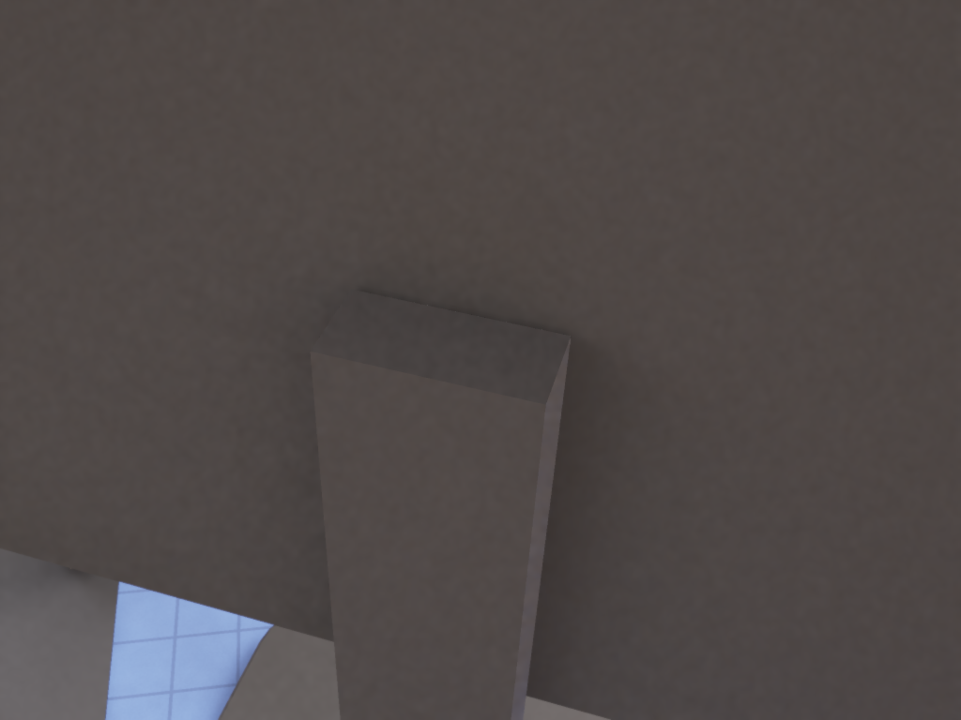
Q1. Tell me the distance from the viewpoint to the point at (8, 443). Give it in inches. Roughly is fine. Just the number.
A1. 14

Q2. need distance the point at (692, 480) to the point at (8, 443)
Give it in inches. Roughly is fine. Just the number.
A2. 9

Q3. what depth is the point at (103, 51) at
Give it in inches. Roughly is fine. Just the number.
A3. 9

